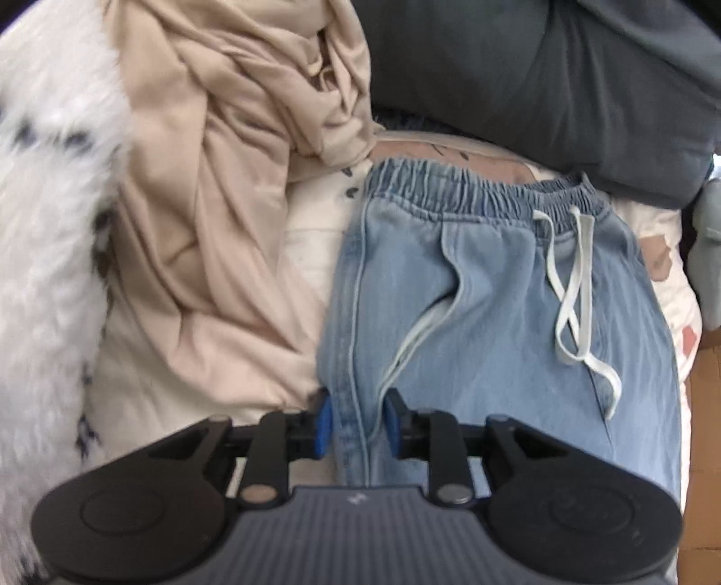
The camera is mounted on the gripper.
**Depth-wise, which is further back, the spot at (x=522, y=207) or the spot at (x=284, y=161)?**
The spot at (x=522, y=207).

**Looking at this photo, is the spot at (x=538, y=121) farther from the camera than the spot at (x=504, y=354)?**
Yes.

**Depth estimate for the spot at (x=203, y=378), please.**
13.9 cm.

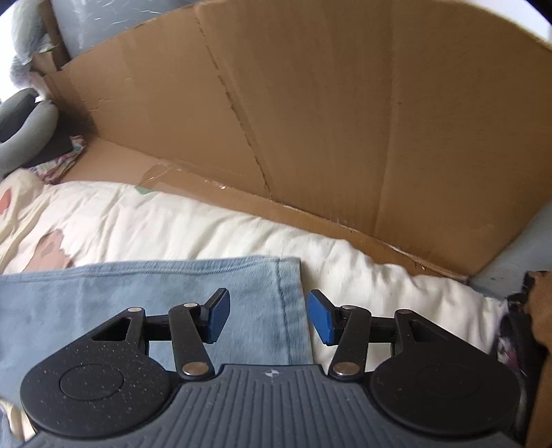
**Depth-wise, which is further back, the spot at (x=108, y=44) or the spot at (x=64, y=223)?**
The spot at (x=64, y=223).

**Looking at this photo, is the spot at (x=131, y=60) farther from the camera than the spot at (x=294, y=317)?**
Yes.

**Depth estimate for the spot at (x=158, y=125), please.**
32.4 cm.

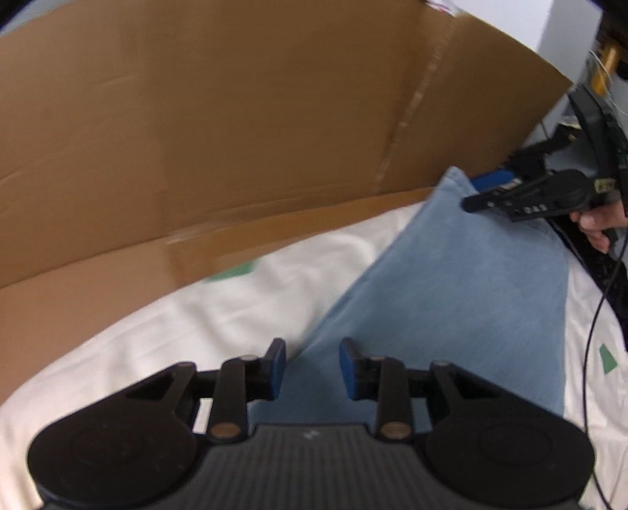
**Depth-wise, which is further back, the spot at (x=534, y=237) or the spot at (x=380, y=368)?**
The spot at (x=534, y=237).

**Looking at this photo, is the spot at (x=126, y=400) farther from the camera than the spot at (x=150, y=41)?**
No.

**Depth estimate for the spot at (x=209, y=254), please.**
24.2 cm.

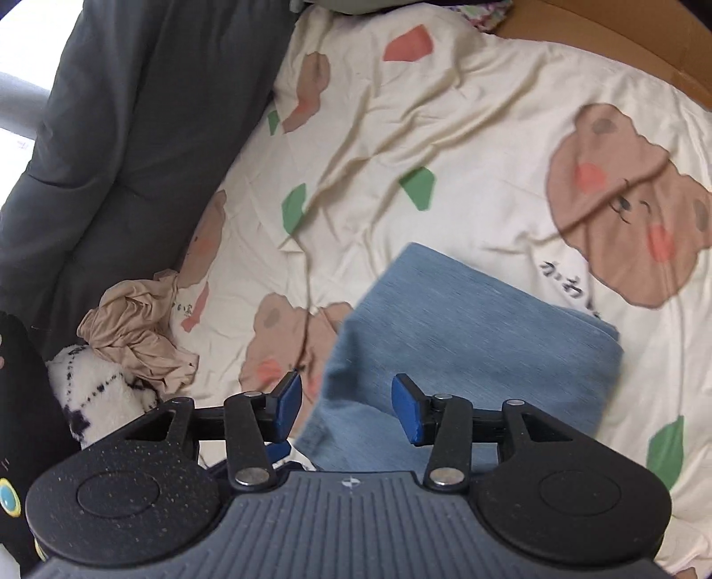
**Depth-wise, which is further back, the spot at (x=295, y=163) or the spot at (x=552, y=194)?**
The spot at (x=295, y=163).

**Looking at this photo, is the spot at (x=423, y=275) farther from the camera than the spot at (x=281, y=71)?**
No.

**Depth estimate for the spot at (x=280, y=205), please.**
45.5 cm.

